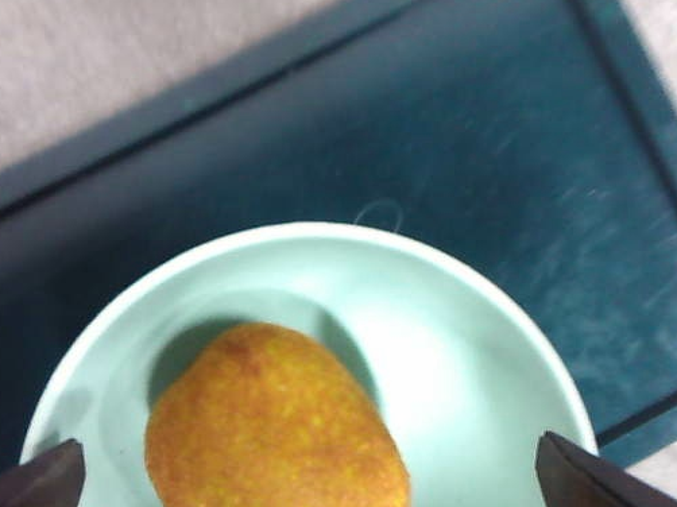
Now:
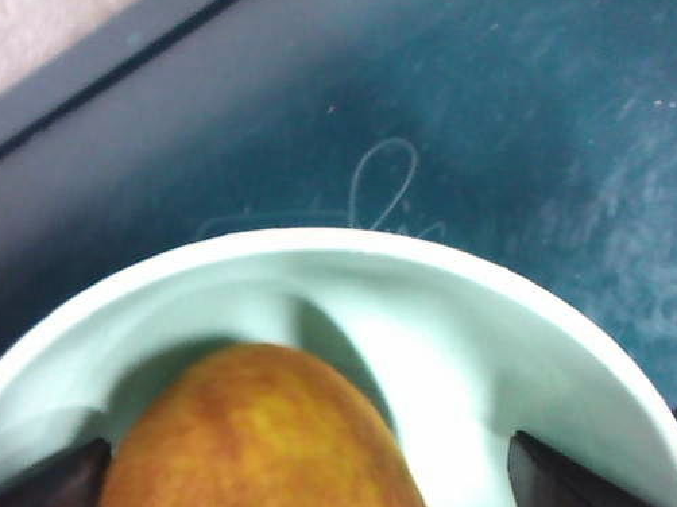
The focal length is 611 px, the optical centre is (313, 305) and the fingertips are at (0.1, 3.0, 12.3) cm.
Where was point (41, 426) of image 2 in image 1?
[98, 397]
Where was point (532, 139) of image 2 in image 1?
[493, 211]
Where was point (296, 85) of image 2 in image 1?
[311, 150]
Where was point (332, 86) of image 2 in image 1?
[339, 155]
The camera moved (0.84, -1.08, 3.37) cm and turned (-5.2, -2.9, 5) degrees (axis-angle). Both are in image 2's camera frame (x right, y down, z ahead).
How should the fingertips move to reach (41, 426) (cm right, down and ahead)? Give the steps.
Same point in image 1: (98, 397)
Lens distortion: small
Corrected for the turn = (98, 397) rotated by (5.2, 2.9, -5) degrees = (140, 356)
Disparity in x = 140 - 41 = 99 px
Pixels from centre = 140 - 313 = -173 px
Depth = (focal length * move right - pixels from centre * move ahead) / disparity = (611 * 0.84 - (-173) * 3.37) / 99 = (513.24 - (-583.01)) / 99 = 1096.25 / 99 = 11.1 cm
Right of the camera = (x - centre x) * depth / focal length = (41 - 313) * 11.1 / 611 = -4.9 cm
Down from the camera = (y - centre y) * depth / focal length = (426 - 305) * 11.1 / 611 = 2.2 cm
From the fingertips = (right, down, depth) - fingertips = (-4.9, 2.2, 11.1) - (0.1, 3.0, 12.3) = (-5.0, -0.8, -1.2) cm
Between the fingers? maybe
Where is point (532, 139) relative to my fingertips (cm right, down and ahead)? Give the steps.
Same point in image 1: (493, 211)
Lens distortion: small, but there's too little parallax to triangulate reliably
Depth: about 15.2 cm
Right of the camera = (x - centre x) * depth / focal length = (532 - 313) * 15.2 / 611 = 5.4 cm
Down from the camera = (y - centre y) * depth / focal length = (139 - 305) * 15.2 / 611 = -4.1 cm
From the fingertips = (right, down, depth) - fingertips = (5.4, -4.1, 15.2) - (0.1, 3.0, 12.3) = (5.3, -7.1, 2.9) cm
Between the fingers? no
